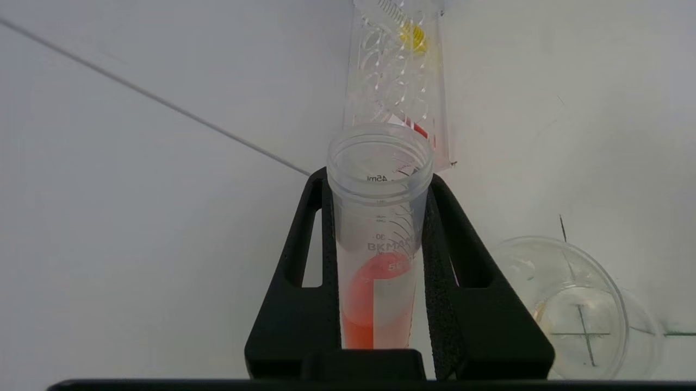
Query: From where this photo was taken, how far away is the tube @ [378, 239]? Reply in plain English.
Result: Measured from the camera, the tube @ [378, 239] is 11.6 cm away.
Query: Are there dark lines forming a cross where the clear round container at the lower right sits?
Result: Yes, dark crossing lines can be seen through the clear container.
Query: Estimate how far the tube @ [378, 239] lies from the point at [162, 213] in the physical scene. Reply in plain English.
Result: The straight-line distance between the point at [162, 213] and the tube @ [378, 239] is 27.8 cm.
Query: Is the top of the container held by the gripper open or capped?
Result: Open
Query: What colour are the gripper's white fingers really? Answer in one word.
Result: Black
